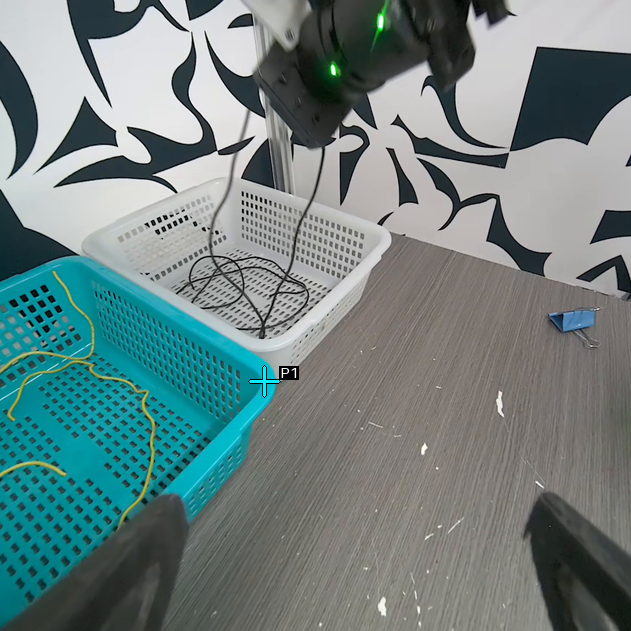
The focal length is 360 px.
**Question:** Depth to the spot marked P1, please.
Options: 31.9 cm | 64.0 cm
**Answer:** 31.9 cm

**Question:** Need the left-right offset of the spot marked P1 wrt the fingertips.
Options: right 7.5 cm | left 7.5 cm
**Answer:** left 7.5 cm

